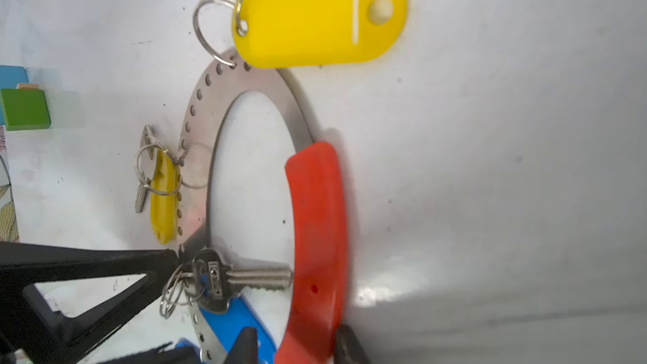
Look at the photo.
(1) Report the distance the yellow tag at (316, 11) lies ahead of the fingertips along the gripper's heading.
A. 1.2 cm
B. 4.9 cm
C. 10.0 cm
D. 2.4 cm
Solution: D.
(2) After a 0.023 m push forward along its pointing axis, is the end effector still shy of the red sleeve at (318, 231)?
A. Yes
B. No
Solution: B.
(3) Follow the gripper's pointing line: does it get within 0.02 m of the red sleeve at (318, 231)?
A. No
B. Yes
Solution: A.
